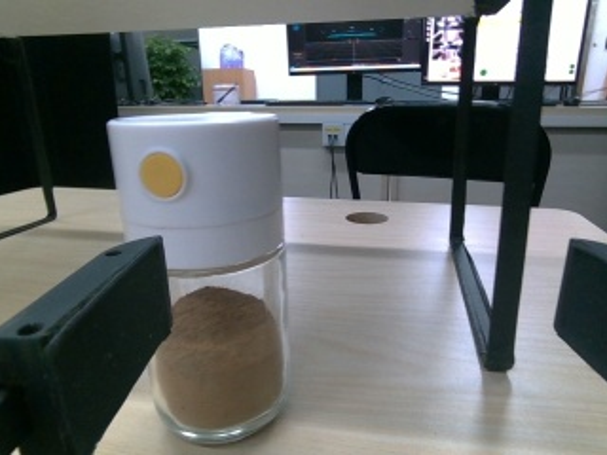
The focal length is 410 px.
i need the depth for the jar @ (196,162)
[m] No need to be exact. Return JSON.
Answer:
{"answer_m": 0.13}
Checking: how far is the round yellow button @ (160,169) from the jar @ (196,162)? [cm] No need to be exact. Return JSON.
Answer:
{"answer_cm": 1}
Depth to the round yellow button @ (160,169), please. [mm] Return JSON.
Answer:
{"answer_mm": 127}
